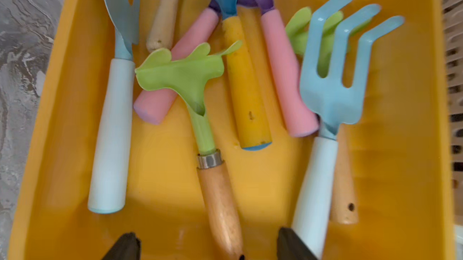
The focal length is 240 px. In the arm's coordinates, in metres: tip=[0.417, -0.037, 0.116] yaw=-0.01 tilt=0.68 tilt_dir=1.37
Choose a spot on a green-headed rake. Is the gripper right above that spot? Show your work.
Green-headed rake: pixel (218, 211)
Spot straight below the gripper: (188, 198)
Error right in the picture ≈ 0.020 m
Error up in the picture ≈ -0.005 m
Picture right, in the arm's axes = (cos(yaw), sin(yaw)) = (cos(-0.01), sin(-0.01)) = (1.000, -0.010)
Picture up, in the arm's axes = (-sin(yaw), cos(yaw)) = (0.010, 1.000)
Move = error right × picture right + error up × picture up = 0.020 × (1.000, -0.010) + (-0.005) × (0.010, 1.000) = (0.020, -0.005) m
Target = tip + move = (0.417, -0.037) + (0.020, -0.005) = (0.437, -0.042) m
Distance to move = √(0.020² + (-0.005)²) = 0.021 m
Lined up (within 0.02 m)? 0.021 ≥ 0.02, so no
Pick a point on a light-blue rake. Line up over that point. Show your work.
Light-blue rake: pixel (333, 93)
Spot straight below the gripper: (188, 198)
Error right in the picture ≈ 0.115 m
Error up in the picture ≈ 0.078 m
Picture right, in the arm's axes = (cos(yaw), sin(yaw)) = (cos(-0.01), sin(-0.01)) = (1.000, -0.010)
Picture up, in the arm's axes = (-sin(yaw), cos(yaw)) = (0.010, 1.000)
Move = error right × picture right + error up × picture up = 0.115 × (1.000, -0.010) + 0.078 × (0.010, 1.000) = (0.116, 0.077) m
Target = tip + move = (0.417, -0.037) + (0.116, 0.077) = (0.533, 0.040) m
Distance to move = √(0.116² + 0.077²) = 0.139 m
Lined up before moving (within 0.02 m)? 0.139 ≥ 0.02, so no
